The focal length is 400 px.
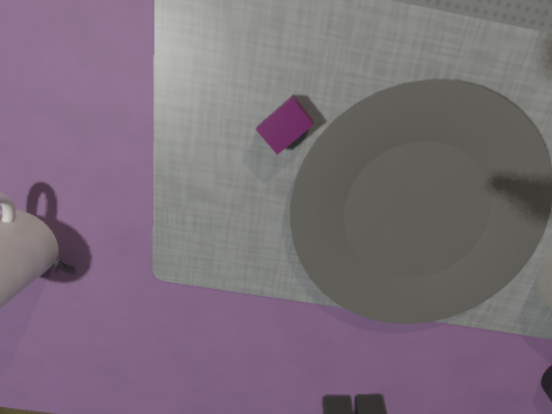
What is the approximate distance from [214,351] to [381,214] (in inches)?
10.20

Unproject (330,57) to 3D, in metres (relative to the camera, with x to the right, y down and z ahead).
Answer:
(0.048, -0.126, 0.353)

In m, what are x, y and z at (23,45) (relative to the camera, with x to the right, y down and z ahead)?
(-0.211, -0.135, 0.376)

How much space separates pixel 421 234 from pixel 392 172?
0.242ft

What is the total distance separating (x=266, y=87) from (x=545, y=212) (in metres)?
0.289

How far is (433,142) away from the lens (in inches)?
14.35

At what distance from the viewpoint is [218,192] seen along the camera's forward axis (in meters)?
0.405

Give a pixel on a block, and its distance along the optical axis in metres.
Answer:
[284, 124], 0.349 metres

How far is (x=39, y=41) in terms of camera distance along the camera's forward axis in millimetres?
374

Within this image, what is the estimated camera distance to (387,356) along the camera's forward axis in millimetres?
462

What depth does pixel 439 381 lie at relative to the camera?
47.0cm

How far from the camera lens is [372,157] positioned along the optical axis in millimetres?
374

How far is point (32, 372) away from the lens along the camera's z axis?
0.513 metres

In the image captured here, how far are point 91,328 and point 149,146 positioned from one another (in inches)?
9.26

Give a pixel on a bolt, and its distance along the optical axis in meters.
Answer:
[63, 264], 0.445 meters

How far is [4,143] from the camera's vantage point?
1.342ft

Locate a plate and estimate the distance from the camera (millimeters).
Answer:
(421,201), 385 millimeters
